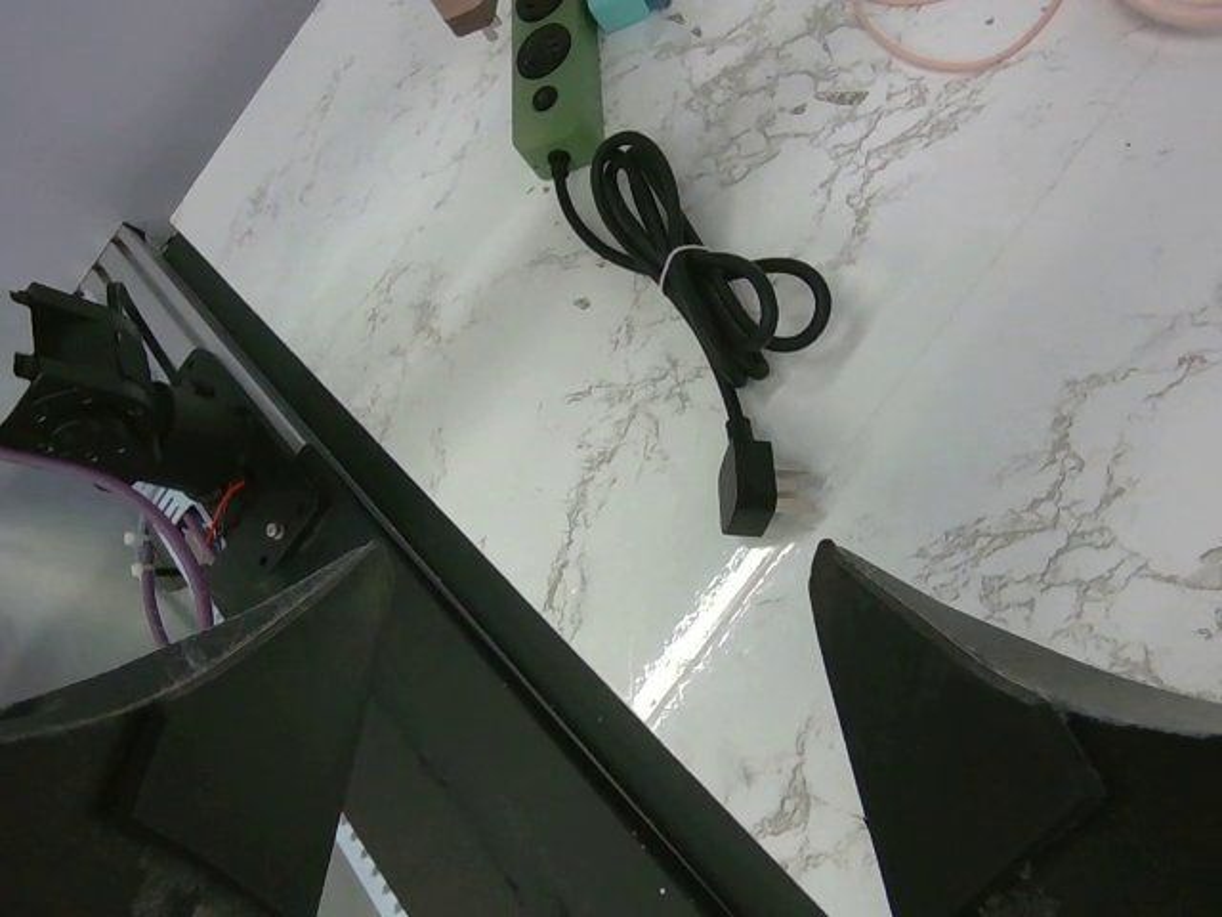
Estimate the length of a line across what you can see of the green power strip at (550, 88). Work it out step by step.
Actual span ≈ 5.0 cm
Edge pixels: (515, 89), (601, 87)
Span in pixels = √((601 − 515)² + (89 − 87)²) = 86 px
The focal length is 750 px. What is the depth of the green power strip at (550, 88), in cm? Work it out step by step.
Depth = focal length × actual span ÷ span in pixels = 750 × 5.0 ÷ 86 = 43.6 cm
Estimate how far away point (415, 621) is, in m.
0.40
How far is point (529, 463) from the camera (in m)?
0.40
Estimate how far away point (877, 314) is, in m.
0.34
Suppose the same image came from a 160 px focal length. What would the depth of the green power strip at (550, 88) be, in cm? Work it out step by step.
Depth = focal length × actual span ÷ span in pixels = 160 × 5.0 ÷ 86 = 9.3 cm
